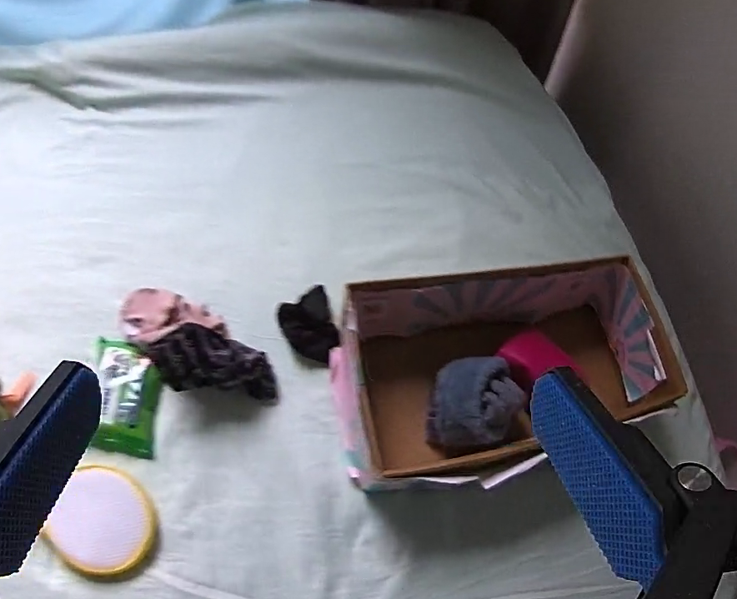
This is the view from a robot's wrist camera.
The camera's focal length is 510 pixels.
> Is distance camera to the point at 596,333 smaller than 20 cm? Write 1 for yes and 0 for no.
0
> Let me check the distance from the point at 423,301 to the point at 73,565. Measure in cm. A rough figure will do.
42 cm.
> So which is further, the point at 423,301 or the point at 309,136?
The point at 309,136.
> the depth at the point at 503,597? Measure in cm. A rough figure will do.
43 cm.
> How much distance separates the camera from the point at 177,484? Measure in cm. A rough figure will do.
45 cm.
> What is the direct line distance between the point at 309,136 and the point at 503,597? Measure in cm. A rough figure will do.
62 cm.
